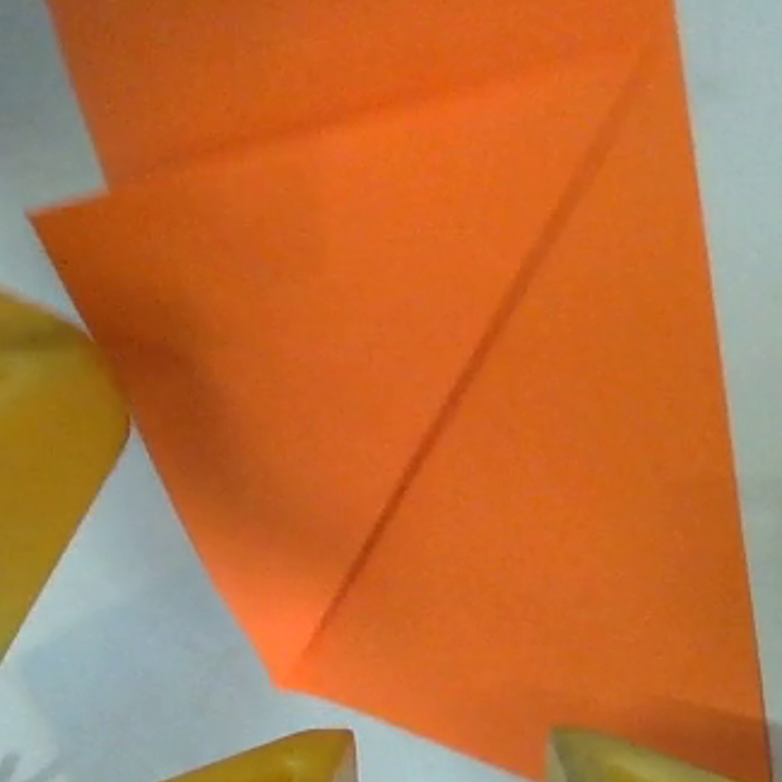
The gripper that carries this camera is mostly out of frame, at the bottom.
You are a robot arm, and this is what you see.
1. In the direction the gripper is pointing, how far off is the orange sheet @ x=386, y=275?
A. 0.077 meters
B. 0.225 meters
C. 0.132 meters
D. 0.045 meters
D.
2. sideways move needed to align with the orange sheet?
Left 0.008 meters.
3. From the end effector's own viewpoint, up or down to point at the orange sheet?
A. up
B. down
A.
